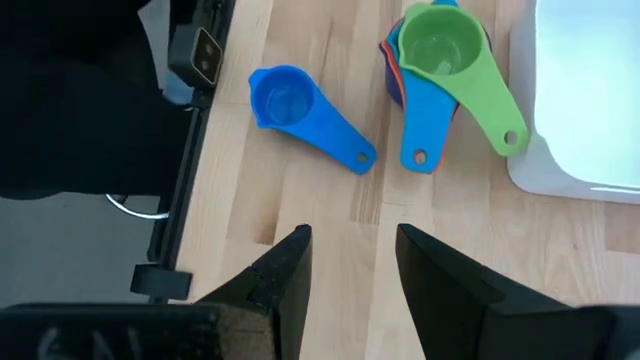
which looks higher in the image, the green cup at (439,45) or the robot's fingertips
the green cup at (439,45)
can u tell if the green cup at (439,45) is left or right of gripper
right
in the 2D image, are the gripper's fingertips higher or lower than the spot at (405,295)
higher
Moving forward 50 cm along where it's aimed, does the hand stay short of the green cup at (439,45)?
no
